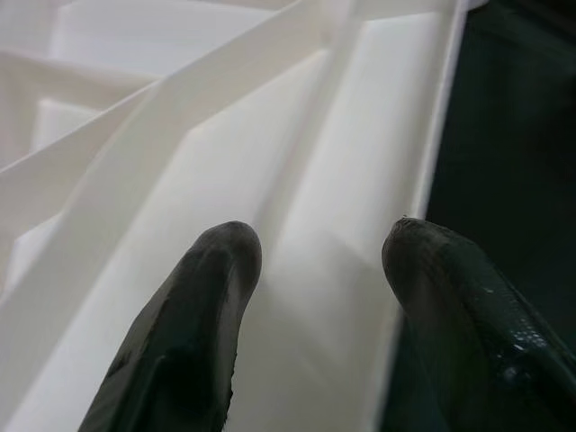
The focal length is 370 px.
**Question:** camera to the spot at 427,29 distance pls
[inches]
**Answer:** 7.6

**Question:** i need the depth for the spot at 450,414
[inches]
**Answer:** 2.7

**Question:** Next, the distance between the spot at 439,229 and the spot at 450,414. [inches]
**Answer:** 1.6

